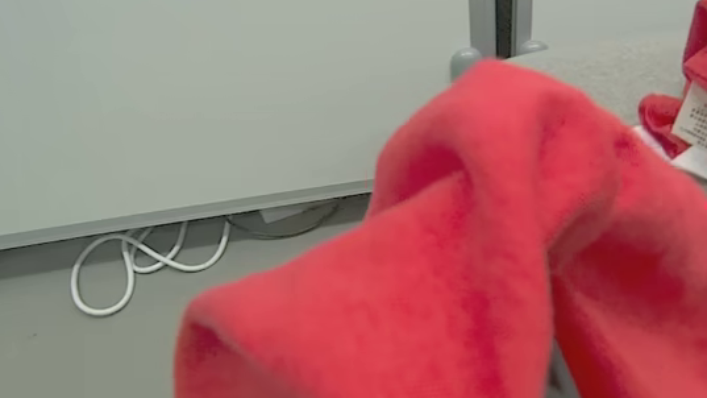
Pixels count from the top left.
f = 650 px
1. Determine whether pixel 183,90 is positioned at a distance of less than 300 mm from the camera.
no
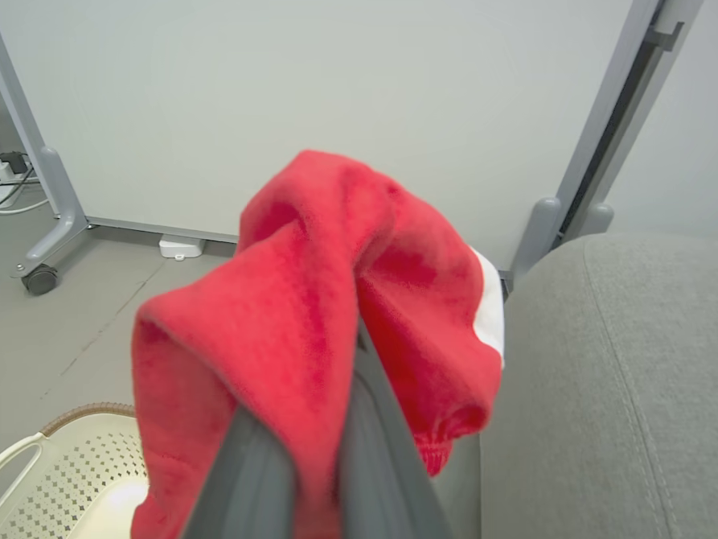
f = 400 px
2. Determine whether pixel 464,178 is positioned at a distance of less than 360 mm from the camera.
no
